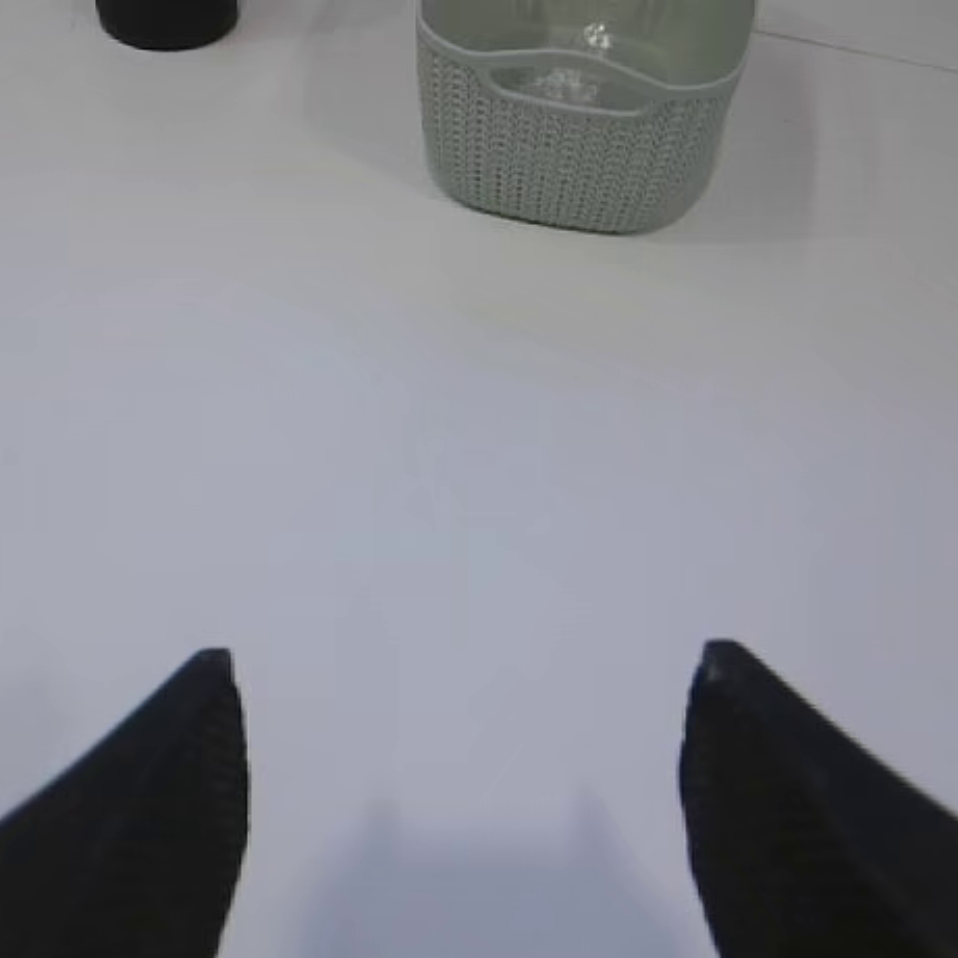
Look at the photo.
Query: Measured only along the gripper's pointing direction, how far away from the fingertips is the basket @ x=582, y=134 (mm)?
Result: 369 millimeters or so.
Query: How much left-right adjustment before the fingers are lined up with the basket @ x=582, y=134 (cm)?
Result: My estimate is 6.0 centimeters to the right.
